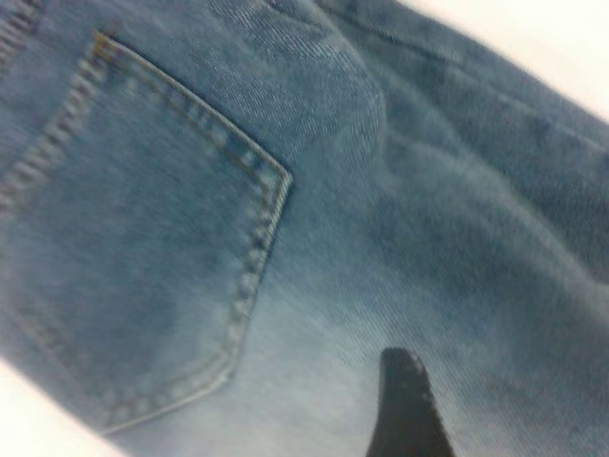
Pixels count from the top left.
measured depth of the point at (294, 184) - 27.2 cm.
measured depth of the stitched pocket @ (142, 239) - 27.8 cm.
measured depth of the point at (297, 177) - 27.3 cm.
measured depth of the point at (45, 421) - 28.4 cm.
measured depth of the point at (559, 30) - 27.5 cm.
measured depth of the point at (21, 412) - 28.6 cm.
